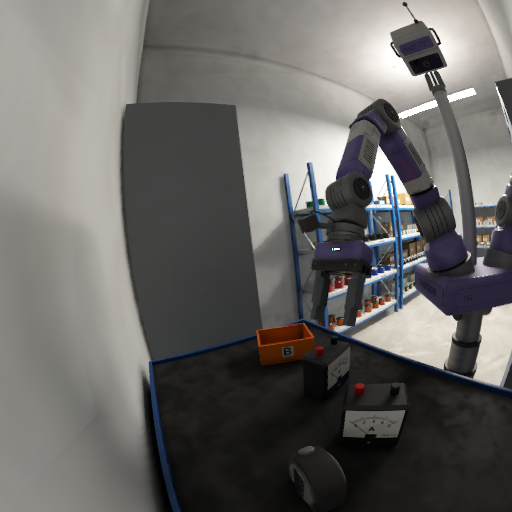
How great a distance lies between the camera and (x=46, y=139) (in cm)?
11.4

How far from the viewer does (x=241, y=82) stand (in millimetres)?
2144

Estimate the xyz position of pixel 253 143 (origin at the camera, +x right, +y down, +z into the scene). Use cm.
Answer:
(-2.6, -117.0, 223.8)

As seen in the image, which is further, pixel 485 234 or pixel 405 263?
pixel 485 234

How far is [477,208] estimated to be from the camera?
3.41 metres

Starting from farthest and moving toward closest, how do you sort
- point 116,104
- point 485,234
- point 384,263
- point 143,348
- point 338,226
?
point 485,234 > point 384,263 > point 143,348 > point 116,104 > point 338,226

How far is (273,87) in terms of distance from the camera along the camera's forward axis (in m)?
2.32

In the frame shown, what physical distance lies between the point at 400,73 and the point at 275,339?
404.6 cm

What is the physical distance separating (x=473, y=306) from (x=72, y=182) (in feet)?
2.77

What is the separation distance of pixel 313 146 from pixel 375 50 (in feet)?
5.58

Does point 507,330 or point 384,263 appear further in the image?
point 384,263

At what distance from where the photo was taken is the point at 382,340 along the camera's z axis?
83.27 inches

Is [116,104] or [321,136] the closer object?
[116,104]

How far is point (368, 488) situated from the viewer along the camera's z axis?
5.58 inches

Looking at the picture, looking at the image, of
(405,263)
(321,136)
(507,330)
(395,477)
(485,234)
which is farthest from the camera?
(485,234)

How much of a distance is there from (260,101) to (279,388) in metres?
2.74

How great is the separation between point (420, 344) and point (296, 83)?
342.0 centimetres

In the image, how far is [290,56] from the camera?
86.25 inches

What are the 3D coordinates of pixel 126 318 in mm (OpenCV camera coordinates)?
(-286, 138, 449)

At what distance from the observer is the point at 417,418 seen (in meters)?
0.22

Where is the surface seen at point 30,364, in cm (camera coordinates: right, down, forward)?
(-12.0, 5.8, 7.2)

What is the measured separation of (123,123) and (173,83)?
1.70 m

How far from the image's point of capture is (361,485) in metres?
0.15
